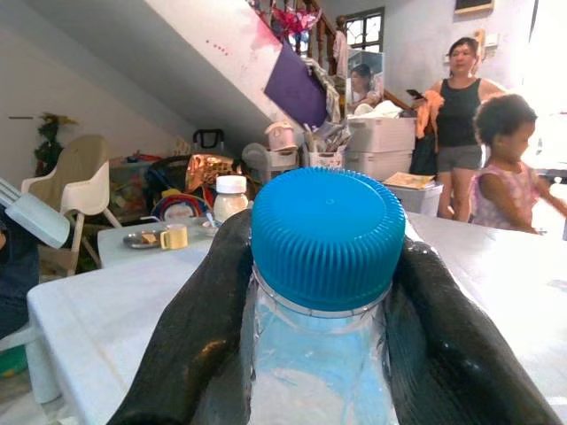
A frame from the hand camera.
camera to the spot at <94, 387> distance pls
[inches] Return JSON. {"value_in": 12.0}
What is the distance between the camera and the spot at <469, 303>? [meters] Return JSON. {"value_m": 0.064}
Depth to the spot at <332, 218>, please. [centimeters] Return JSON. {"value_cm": 6.8}
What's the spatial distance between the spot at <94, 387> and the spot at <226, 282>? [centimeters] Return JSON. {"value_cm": 31.4}
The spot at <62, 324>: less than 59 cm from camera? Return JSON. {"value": true}
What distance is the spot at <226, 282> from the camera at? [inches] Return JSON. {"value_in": 2.6}
